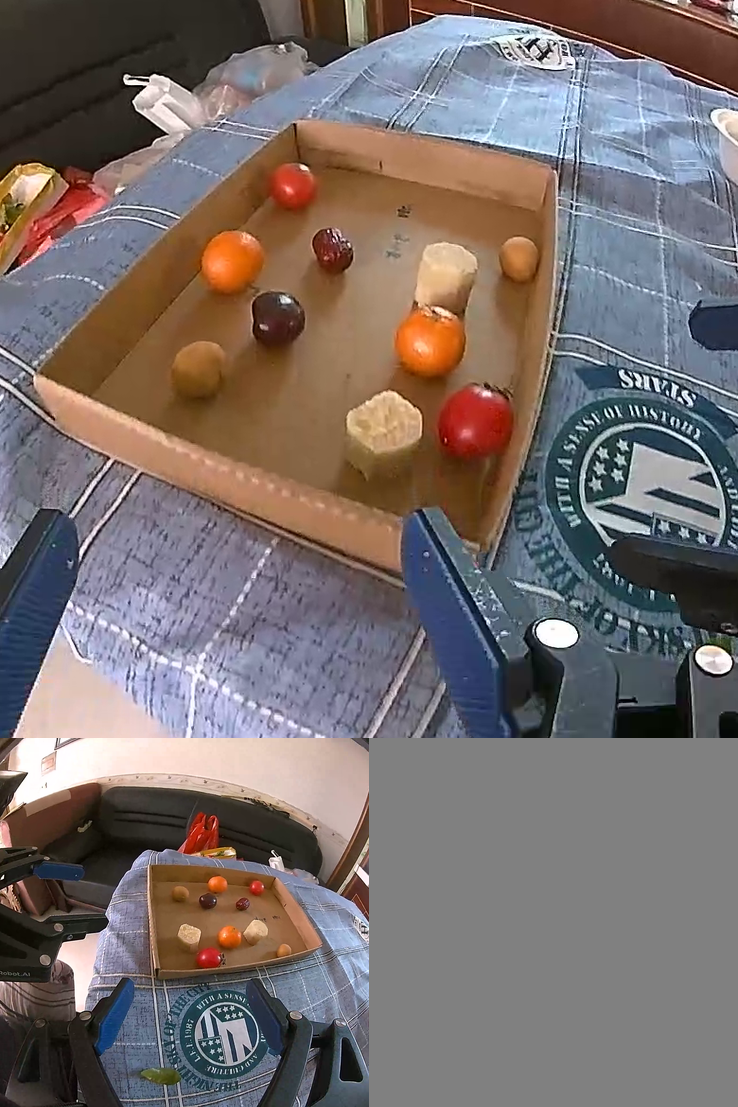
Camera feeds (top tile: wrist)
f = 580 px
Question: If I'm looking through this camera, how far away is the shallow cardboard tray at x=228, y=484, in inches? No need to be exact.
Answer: Approx. 8 in

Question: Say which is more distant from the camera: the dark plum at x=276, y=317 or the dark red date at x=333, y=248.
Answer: The dark red date

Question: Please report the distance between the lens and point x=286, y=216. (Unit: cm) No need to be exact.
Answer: Approx. 39 cm

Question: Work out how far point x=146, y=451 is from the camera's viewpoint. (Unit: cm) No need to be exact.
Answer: Approx. 22 cm

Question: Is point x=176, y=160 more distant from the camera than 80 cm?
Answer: No

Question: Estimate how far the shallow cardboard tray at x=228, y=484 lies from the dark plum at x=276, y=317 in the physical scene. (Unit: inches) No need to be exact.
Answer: Approx. 4 in

